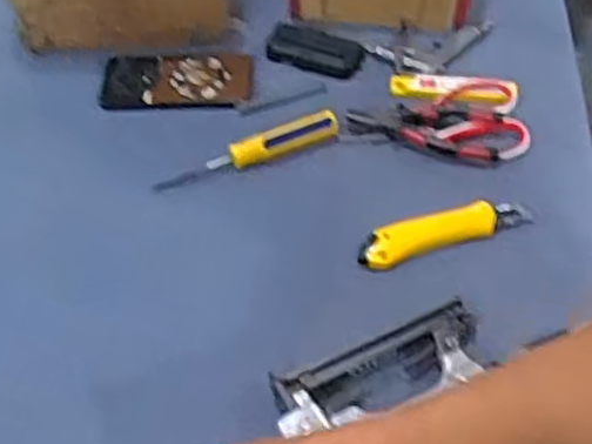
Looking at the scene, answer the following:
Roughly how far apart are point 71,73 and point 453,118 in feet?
1.396

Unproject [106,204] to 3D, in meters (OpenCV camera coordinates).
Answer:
(-0.183, -0.017, 0.763)

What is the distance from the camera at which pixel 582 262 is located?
723 mm

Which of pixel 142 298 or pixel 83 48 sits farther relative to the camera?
pixel 83 48

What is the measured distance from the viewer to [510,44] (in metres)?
0.919

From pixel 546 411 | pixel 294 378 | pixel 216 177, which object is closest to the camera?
pixel 546 411

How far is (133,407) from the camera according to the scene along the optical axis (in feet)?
2.134

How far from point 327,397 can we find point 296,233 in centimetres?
17.3

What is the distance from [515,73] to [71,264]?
516 millimetres

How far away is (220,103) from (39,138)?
7.59 inches

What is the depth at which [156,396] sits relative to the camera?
2.159ft

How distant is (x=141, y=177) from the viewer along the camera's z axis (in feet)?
2.588

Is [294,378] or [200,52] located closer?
[294,378]

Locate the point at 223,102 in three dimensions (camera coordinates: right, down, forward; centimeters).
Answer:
(-7.9, -13.0, 86.2)

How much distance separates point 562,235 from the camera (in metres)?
0.745

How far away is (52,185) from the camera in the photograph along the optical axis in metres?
0.766

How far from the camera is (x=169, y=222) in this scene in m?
0.758

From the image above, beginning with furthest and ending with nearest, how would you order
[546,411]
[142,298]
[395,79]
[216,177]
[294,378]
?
[395,79], [216,177], [142,298], [294,378], [546,411]

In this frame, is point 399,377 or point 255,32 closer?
point 399,377

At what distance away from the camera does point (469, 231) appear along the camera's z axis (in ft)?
2.444

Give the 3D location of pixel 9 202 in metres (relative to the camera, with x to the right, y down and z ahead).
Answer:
(-0.269, -0.018, 0.744)

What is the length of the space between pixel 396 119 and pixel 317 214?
14.4 cm

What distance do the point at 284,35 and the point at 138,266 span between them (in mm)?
341
